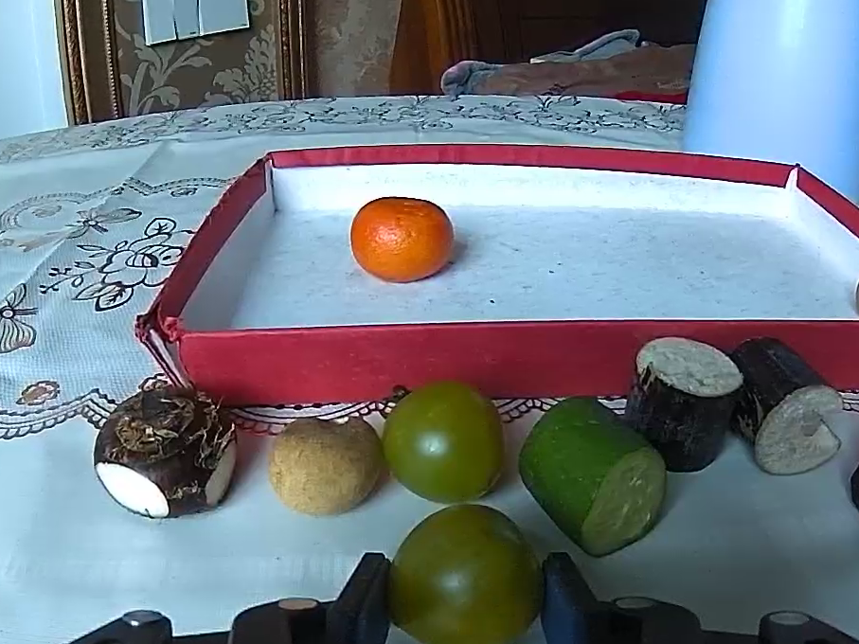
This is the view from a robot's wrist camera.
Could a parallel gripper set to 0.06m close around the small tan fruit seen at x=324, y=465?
yes
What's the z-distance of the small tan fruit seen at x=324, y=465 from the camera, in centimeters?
18.2cm
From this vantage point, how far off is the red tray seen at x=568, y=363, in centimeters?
22.5cm
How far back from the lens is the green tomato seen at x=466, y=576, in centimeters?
13.8cm
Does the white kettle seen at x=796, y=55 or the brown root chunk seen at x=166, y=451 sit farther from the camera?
the white kettle
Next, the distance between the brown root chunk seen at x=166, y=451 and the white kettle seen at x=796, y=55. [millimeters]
451mm
